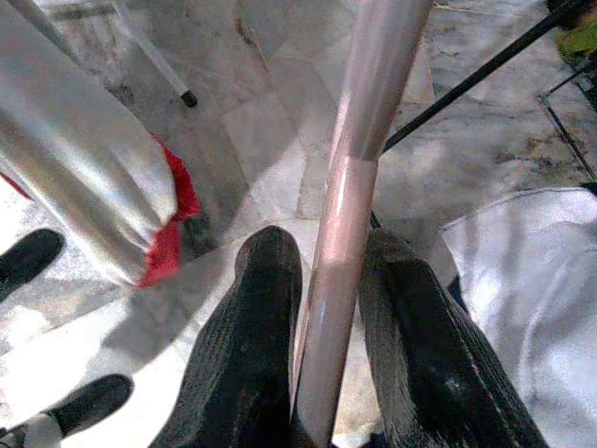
does the surface at (441, 294) sit further than 20 centimetres away from the lens
Write 1 for yes and 0 for no. 0
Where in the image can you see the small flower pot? Not in frame
Measure how far the surface at (184, 338) and the pink bar at (349, 184) are from each other. No need to be exact. Don't use digits. Sixty-five centimetres
